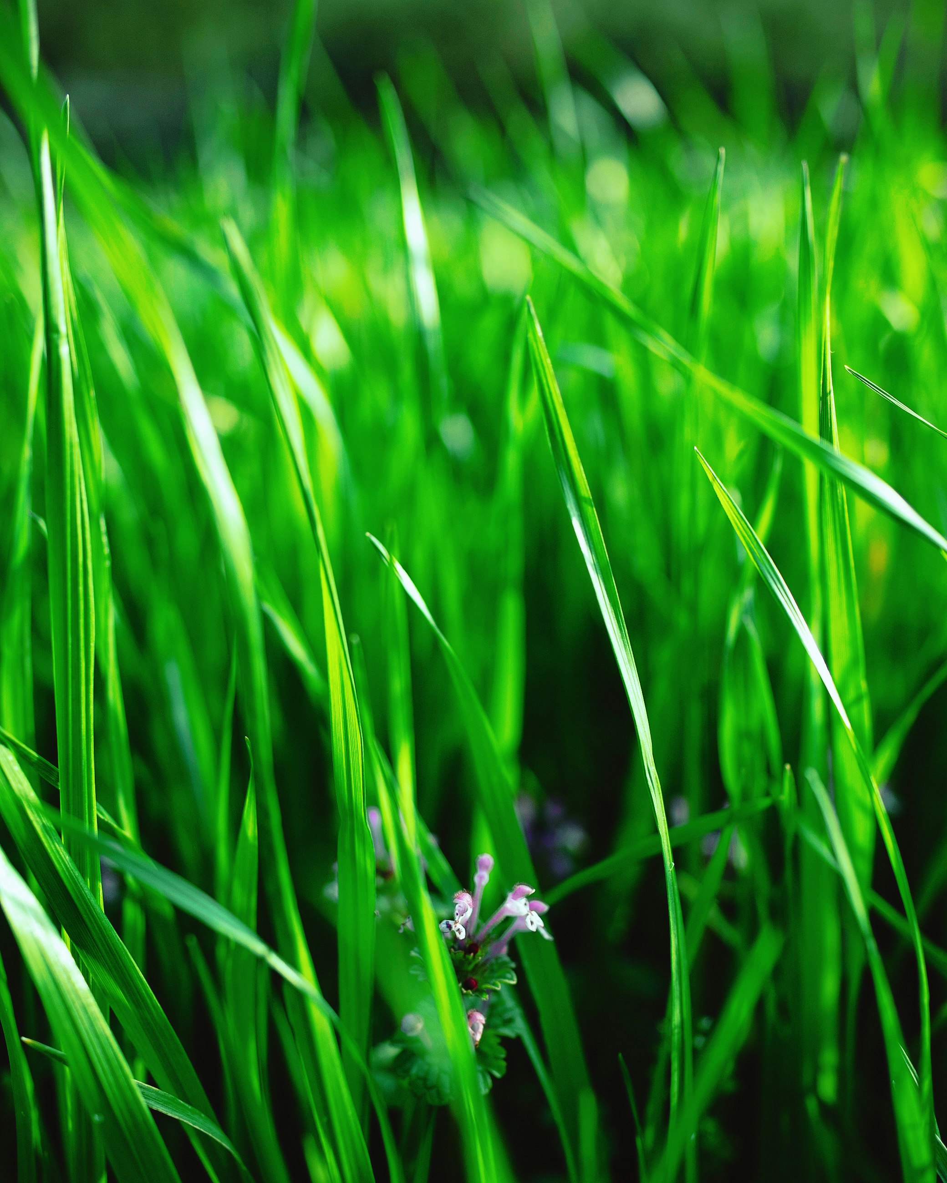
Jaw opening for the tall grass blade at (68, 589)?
0.5 centimeters.
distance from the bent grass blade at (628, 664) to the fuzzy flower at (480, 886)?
4.8 centimeters.
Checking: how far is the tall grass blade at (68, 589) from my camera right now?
15.6 centimeters.
